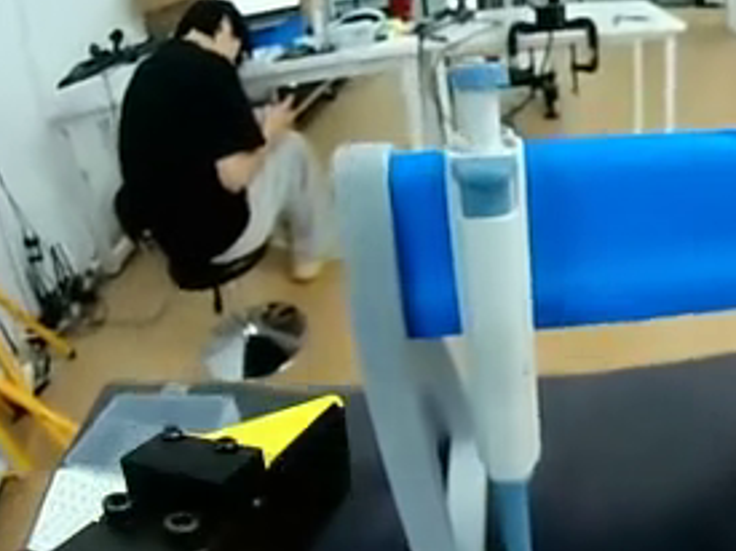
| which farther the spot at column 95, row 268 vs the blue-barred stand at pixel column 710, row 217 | the spot at column 95, row 268 |
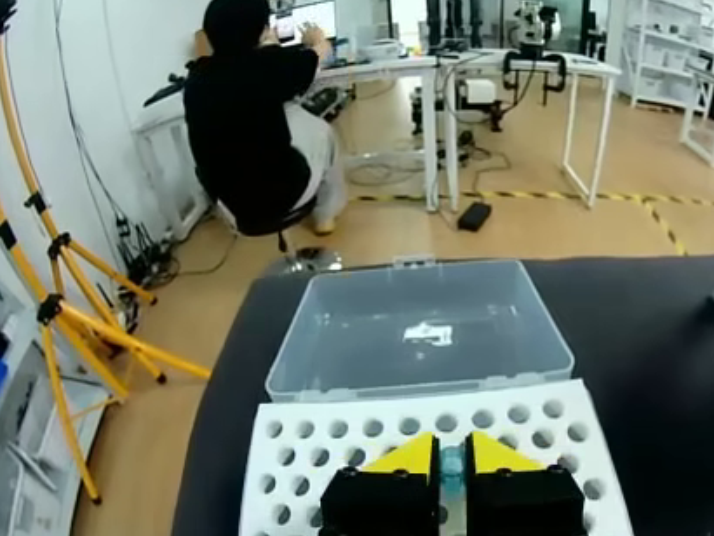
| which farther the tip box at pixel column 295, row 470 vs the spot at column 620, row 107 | the spot at column 620, row 107 |
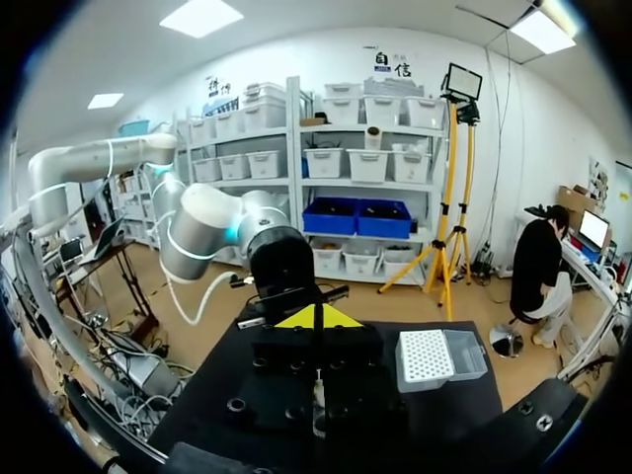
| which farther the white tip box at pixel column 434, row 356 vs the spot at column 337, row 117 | the spot at column 337, row 117 |
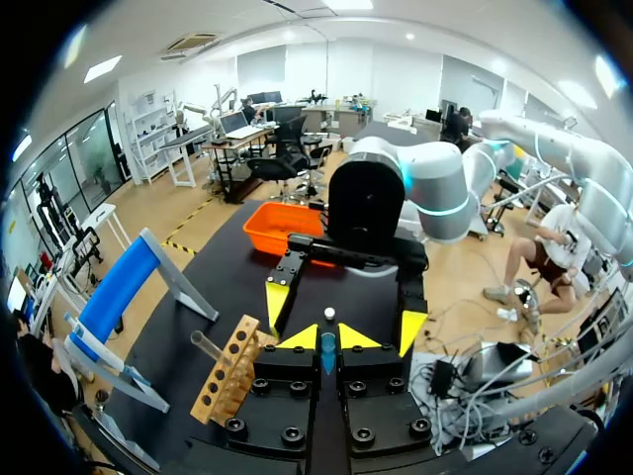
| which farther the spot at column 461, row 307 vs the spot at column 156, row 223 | the spot at column 156, row 223 |
